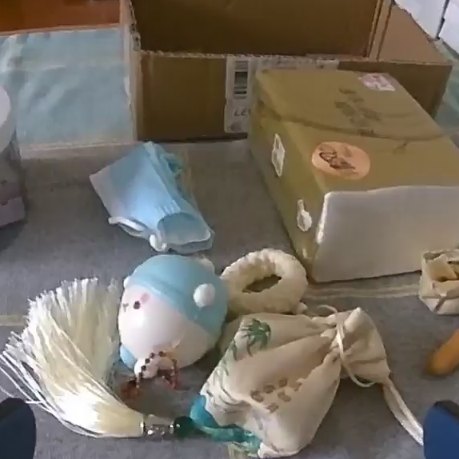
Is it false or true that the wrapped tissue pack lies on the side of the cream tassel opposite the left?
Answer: true
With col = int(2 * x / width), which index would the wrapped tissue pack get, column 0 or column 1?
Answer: column 1
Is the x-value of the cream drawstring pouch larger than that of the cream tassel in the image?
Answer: yes
